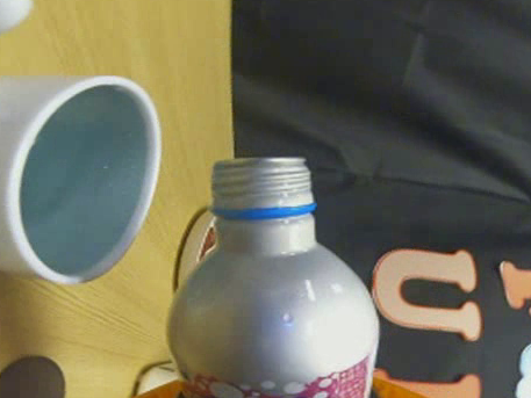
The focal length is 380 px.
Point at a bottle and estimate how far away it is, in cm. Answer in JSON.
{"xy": [274, 324], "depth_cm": 9.4}
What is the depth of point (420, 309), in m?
0.844
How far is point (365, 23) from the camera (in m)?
0.616
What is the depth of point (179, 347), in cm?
10.4
